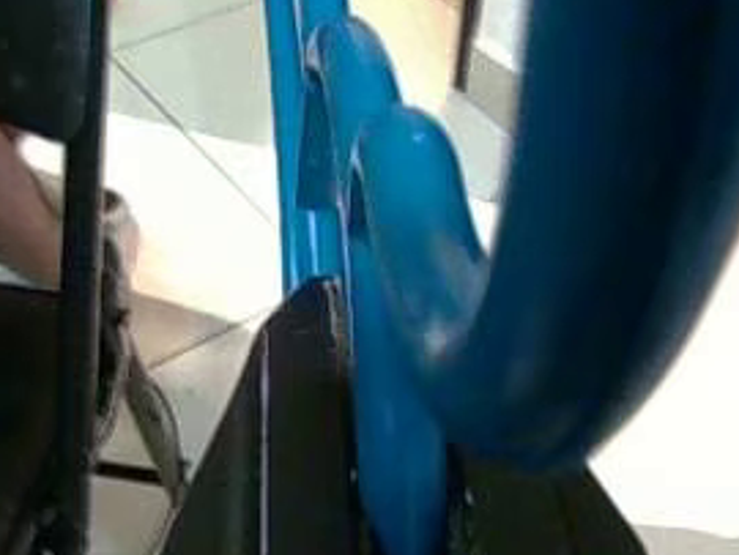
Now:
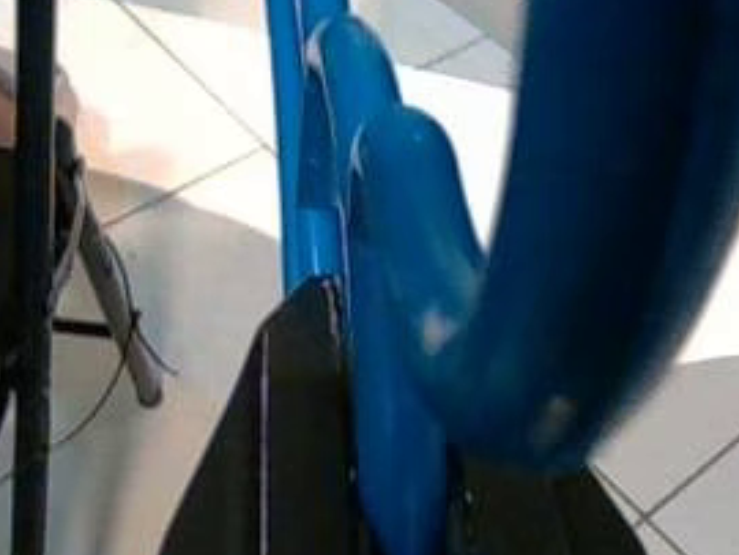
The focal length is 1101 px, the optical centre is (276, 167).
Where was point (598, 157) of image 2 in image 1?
on the gripper
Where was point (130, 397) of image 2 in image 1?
hidden
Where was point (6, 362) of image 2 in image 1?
[44, 520]
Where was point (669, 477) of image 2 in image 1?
out of view
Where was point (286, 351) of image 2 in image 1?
on the gripper
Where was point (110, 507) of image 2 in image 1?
out of view
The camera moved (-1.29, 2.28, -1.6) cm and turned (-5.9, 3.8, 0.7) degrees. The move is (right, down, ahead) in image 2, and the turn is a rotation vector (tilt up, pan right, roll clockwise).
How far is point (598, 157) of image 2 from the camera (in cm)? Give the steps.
Match in image 1: it moves with the camera, so can't triangulate
Depth by eye ≈ 5.4 cm
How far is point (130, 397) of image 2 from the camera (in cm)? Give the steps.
Match in image 1: hidden, so can't triangulate
Depth by eye ≈ 103.3 cm
